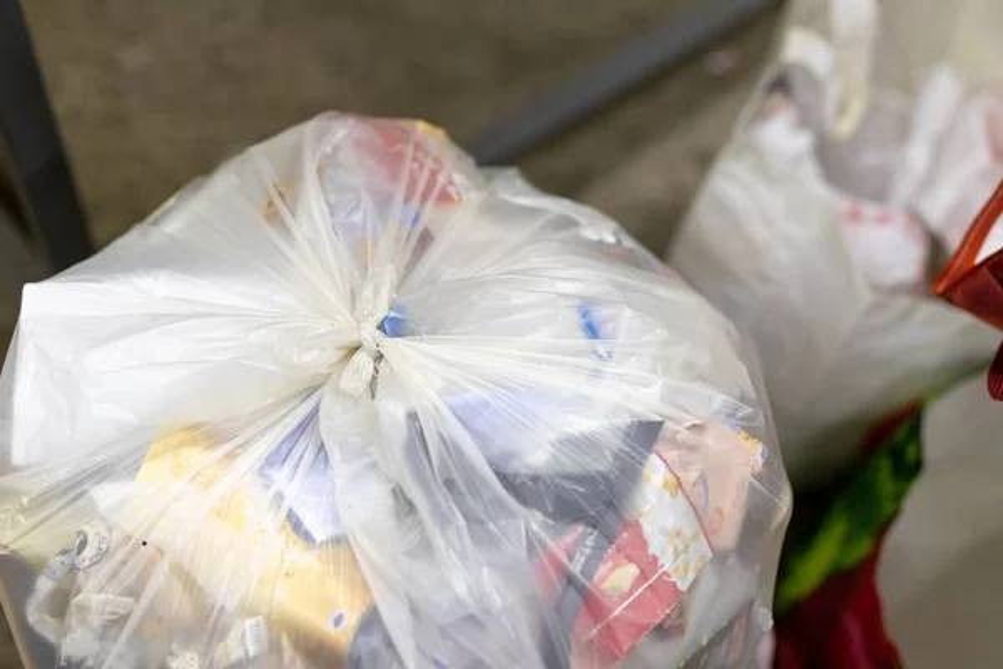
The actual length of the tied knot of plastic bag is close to 7.5 centimetres.
